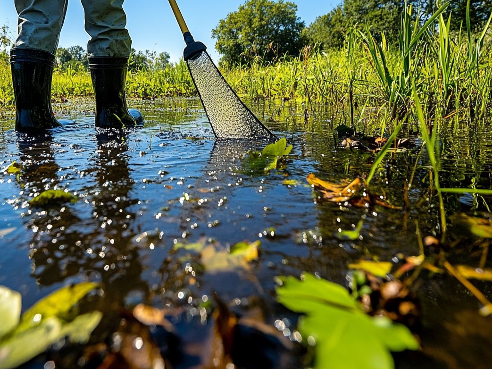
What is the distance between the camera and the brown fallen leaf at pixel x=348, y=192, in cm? 68.7 cm
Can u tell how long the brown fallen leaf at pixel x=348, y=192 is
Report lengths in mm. 180 mm
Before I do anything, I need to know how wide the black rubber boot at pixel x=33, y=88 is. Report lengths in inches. 5.1 in
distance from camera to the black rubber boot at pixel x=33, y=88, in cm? 130.7 cm
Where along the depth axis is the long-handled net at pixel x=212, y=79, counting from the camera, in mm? 1248 mm
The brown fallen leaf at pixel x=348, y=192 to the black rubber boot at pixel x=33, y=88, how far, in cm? 109.1 cm
